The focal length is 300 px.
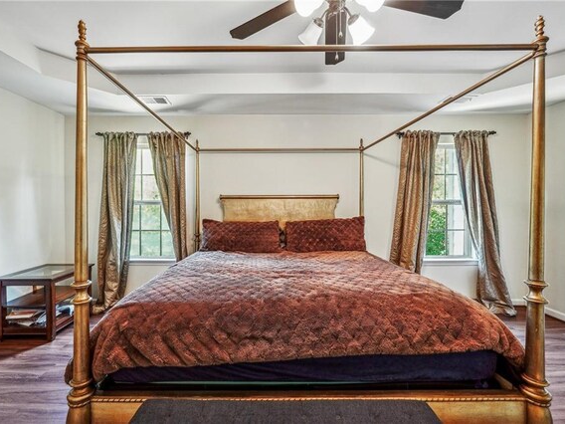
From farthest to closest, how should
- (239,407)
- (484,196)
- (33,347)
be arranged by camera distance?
(484,196) → (33,347) → (239,407)

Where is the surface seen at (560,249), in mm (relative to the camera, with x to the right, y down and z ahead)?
(2934, 394, 3273)

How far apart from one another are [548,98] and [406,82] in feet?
4.86

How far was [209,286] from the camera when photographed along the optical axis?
152cm

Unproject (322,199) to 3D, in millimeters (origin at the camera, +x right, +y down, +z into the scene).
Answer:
(460, -144, 3493)

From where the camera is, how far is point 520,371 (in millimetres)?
1300

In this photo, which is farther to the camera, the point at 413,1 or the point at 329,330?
the point at 413,1

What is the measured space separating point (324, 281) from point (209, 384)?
0.75 meters

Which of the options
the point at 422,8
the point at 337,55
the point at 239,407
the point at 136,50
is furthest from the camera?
the point at 337,55

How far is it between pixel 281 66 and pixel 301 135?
94 centimetres

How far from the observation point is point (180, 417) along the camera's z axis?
1042 mm

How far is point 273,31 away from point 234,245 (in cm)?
183

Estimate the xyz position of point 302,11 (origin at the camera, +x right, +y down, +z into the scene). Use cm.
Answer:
(10, -102, 154)

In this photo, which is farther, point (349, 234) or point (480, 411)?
point (349, 234)

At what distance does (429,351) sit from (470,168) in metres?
2.84

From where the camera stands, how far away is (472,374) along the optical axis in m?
1.30

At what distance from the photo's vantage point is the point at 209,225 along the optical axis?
119 inches

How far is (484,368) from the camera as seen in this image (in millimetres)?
1305

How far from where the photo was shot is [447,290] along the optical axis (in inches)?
60.2

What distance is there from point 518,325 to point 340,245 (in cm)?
189

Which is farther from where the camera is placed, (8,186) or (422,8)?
(8,186)

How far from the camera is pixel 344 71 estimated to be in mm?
2873

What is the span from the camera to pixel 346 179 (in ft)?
11.7
